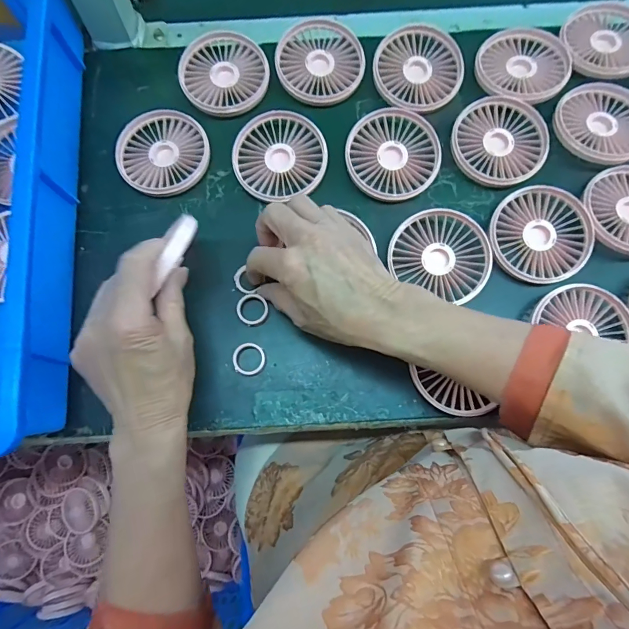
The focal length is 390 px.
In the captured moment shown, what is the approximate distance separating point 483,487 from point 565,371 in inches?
3.61

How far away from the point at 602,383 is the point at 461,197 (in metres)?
0.215

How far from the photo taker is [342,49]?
1.354 feet

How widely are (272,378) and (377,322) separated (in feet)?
0.381

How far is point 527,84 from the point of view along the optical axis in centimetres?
39.6

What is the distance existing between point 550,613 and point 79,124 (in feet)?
1.665

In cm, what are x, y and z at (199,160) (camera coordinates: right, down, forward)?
(-11.1, -14.6, 37.7)

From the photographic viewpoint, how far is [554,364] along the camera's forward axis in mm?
251

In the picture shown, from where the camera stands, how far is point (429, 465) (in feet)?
0.799

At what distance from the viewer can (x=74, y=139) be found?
0.374 m

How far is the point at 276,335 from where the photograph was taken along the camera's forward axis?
0.346 m

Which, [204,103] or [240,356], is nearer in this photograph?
[240,356]

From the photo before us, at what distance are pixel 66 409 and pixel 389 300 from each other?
0.918ft

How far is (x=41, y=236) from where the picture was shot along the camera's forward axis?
0.300 meters

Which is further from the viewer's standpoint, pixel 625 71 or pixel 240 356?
pixel 625 71

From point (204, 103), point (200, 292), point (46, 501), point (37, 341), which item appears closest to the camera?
point (37, 341)

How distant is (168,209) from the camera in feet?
1.244

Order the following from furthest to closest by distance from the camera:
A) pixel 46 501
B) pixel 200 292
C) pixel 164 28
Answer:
pixel 46 501
pixel 164 28
pixel 200 292

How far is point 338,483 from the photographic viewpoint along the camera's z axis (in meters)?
0.353

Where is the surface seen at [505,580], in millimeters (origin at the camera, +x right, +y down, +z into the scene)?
(89, 124, 179)

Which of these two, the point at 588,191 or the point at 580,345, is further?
the point at 588,191

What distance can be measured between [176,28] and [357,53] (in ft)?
0.661

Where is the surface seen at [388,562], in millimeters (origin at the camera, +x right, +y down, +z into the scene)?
(38, 130, 199)
